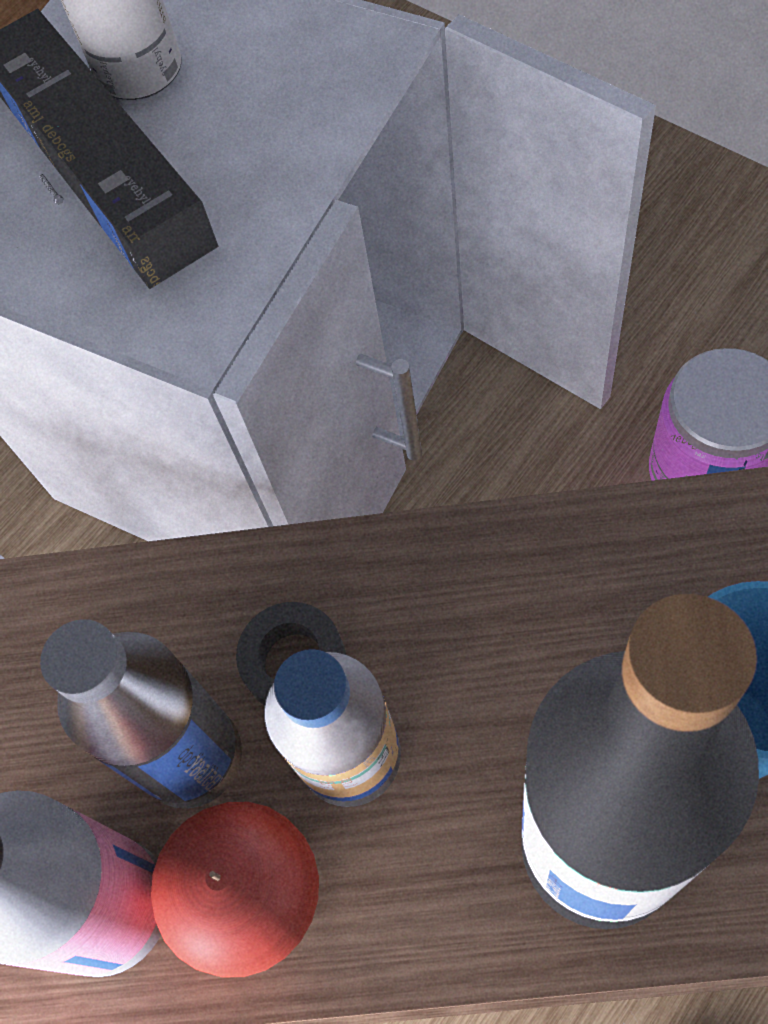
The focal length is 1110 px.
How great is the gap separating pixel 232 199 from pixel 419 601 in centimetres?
24.5

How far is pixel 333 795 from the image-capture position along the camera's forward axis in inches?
21.01

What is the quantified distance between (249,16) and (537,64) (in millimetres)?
180

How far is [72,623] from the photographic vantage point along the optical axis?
43.5 centimetres

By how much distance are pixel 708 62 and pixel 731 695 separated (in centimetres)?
219.4

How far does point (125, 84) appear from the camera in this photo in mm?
641

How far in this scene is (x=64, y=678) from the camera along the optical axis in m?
0.425

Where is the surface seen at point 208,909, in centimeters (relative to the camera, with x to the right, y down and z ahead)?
(-7.5, 17.1, 47.8)

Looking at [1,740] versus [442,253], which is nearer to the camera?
[1,740]

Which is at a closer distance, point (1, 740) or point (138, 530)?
point (1, 740)

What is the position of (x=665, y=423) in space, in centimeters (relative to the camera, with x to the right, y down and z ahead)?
(19.8, -6.2, 78.1)

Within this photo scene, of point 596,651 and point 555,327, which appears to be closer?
point 596,651

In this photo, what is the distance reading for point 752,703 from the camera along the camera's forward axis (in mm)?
556

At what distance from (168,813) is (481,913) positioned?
16.5 cm

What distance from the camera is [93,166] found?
0.586 meters

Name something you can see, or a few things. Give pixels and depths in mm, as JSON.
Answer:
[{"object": "jar", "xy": [713, 416], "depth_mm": 758}]

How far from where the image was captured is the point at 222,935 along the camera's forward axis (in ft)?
1.564

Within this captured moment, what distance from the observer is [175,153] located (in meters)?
0.635
